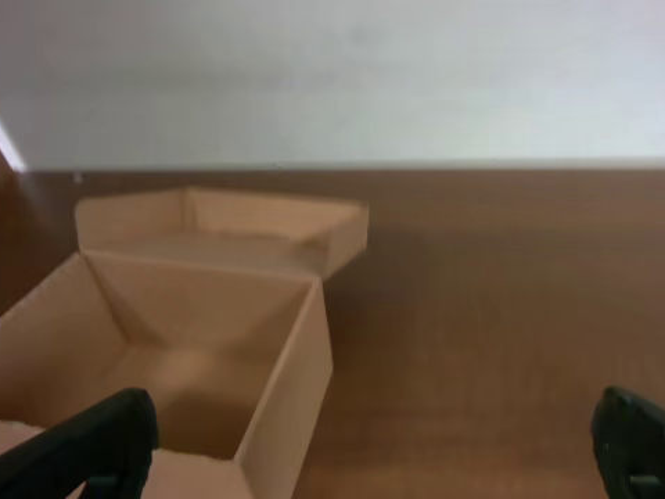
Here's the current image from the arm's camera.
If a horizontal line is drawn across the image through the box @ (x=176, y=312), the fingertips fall below it.
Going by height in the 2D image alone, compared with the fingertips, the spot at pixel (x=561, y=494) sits lower.
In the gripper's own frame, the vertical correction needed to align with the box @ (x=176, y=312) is 0.127 m down.
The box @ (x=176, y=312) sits 0.304 m from the gripper's fingertips.
